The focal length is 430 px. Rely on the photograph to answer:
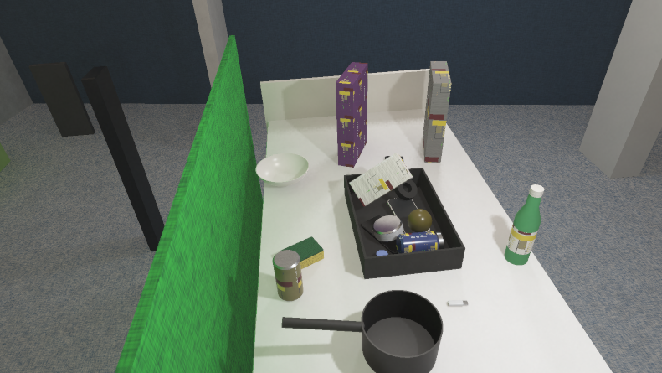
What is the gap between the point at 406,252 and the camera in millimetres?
1128

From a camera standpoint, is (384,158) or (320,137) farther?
(320,137)

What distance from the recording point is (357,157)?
1.582m

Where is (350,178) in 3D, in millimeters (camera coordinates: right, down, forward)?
(63, -24, 1382)

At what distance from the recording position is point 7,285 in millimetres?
2162

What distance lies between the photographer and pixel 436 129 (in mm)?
1473

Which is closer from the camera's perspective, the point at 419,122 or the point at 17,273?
the point at 419,122

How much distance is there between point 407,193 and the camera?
4.261 ft

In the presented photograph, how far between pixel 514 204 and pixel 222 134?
1924 mm

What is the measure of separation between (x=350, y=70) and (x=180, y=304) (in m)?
0.992

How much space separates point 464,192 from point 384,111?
2.109 feet

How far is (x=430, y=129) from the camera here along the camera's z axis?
4.841 feet

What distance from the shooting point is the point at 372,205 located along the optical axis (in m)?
1.359

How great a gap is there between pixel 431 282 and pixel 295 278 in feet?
1.167

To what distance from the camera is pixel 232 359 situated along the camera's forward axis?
3.637 feet

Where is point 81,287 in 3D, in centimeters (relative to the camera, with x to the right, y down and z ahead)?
(-126.9, 51.1, 213.5)

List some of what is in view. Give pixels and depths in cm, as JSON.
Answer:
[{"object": "can", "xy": [288, 275], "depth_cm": 100.4}, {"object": "ball", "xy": [419, 220], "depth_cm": 115.2}]

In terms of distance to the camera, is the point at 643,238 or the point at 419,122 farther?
the point at 643,238
